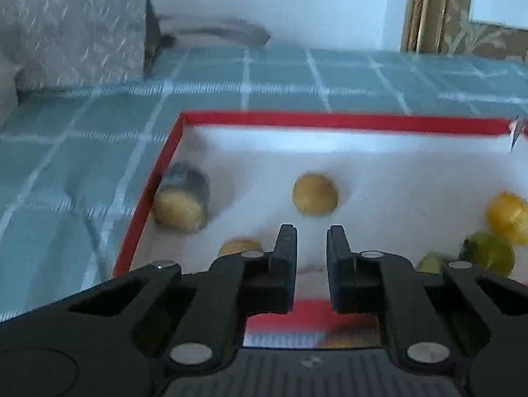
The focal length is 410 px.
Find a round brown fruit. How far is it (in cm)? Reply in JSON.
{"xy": [315, 194], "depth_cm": 26.4}
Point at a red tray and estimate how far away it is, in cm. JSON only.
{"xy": [343, 120], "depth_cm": 34.7}
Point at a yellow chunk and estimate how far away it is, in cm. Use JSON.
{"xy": [514, 218], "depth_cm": 25.4}
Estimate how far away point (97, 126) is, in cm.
36.0
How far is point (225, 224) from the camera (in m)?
0.260
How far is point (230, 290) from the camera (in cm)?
8.2
